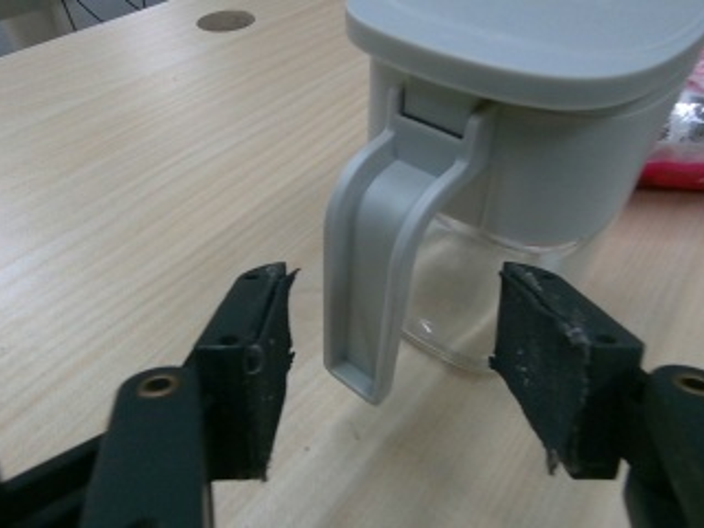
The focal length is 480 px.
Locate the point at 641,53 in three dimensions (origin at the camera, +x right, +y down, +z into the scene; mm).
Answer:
(56, -41, 91)

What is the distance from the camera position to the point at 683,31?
9.8 cm

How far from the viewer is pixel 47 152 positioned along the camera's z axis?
0.270 m

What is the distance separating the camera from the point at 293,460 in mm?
150

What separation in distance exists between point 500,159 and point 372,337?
53 millimetres

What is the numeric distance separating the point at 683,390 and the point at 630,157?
0.211 ft

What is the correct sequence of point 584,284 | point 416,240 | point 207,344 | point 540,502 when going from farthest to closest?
point 584,284
point 540,502
point 416,240
point 207,344

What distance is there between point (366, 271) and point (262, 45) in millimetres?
319

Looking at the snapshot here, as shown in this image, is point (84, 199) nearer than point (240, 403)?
No

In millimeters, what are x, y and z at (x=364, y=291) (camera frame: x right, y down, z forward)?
(3, 7, 116)

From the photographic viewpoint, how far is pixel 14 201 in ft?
0.786

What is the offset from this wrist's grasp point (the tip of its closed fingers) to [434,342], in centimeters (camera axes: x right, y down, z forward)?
(2.0, 2.1, 6.4)

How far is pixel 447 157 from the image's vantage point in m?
0.102

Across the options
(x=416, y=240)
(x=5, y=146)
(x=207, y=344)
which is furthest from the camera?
(x=5, y=146)

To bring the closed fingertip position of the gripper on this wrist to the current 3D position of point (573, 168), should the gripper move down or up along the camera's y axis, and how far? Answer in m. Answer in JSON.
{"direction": "up", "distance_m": 0.028}

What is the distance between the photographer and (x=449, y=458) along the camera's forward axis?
150 millimetres

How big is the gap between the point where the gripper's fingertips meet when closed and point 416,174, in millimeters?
29

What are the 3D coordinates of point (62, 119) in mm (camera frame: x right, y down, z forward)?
(-178, -89, 294)

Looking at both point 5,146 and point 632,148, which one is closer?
point 632,148

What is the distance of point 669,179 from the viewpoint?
22.3 cm

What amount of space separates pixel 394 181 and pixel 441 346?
0.089 m

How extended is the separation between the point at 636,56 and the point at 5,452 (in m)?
0.203

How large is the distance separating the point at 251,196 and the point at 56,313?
0.100 m

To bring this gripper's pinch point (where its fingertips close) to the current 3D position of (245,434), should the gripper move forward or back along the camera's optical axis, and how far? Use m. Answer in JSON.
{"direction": "back", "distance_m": 0.038}

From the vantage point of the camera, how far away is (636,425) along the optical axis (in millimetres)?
70

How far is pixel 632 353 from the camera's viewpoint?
0.232 ft

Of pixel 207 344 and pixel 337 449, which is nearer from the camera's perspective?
pixel 207 344
